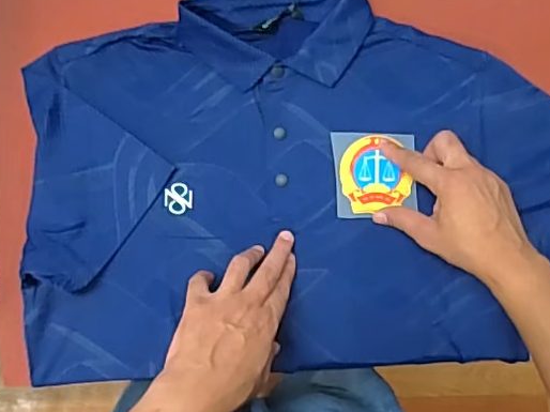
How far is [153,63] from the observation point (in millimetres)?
592

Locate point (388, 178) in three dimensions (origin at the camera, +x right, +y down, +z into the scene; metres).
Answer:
(0.115, -0.028, 0.598)

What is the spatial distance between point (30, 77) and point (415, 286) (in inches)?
16.78

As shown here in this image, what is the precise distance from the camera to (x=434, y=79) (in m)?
0.604

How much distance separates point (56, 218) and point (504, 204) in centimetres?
41.9

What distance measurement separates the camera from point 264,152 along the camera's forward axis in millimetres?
600

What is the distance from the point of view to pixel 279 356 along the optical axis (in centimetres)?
58.7

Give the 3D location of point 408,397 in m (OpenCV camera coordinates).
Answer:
(0.322, 0.463, 1.409)

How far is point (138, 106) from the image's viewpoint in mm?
594

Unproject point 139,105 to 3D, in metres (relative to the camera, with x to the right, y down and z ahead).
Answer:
(-0.131, -0.097, 0.594)

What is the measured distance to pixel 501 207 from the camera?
0.518 meters

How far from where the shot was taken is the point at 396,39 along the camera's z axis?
1.982ft

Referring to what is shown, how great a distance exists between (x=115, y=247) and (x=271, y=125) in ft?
0.639

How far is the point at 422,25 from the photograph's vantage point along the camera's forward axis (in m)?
0.623

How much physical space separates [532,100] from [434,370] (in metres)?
0.952

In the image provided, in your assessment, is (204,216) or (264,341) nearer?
(264,341)

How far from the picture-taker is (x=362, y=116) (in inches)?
23.55

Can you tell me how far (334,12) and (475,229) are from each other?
25.2 centimetres

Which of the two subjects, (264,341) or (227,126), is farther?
(227,126)

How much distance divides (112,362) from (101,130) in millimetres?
228
